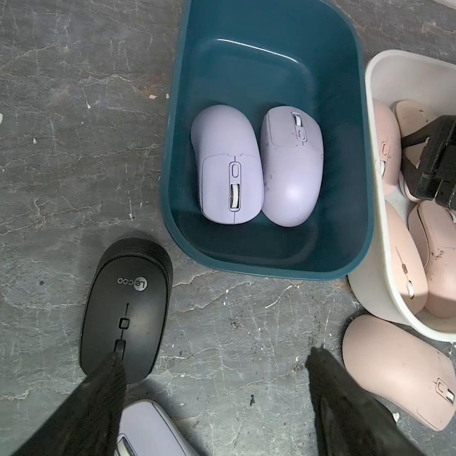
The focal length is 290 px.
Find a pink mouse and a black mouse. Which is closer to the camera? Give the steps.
Pink mouse: pixel (402, 373), depth ≈ 23.3 cm
Black mouse: pixel (127, 307), depth ≈ 20.3 cm
Depths: 20.3 < 23.3
Answer: black mouse
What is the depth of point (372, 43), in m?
0.37
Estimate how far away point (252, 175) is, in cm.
24.3
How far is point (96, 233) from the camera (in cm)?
23.8
